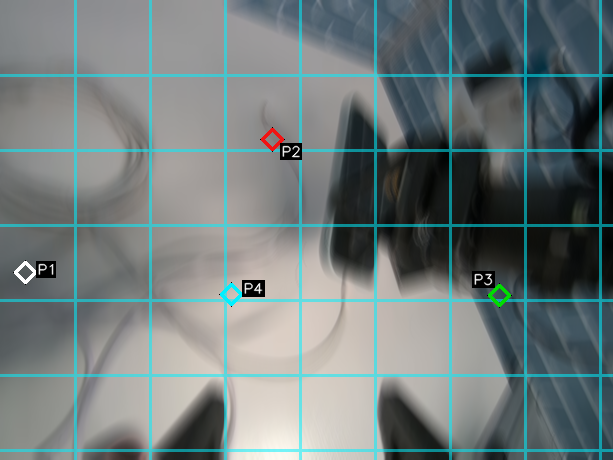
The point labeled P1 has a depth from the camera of 17 cm.
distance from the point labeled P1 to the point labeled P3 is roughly 72 cm
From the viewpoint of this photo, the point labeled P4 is 24 cm away.
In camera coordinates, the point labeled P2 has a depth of 34 cm.
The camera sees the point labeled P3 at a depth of 55 cm.
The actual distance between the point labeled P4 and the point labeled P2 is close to 20 cm.
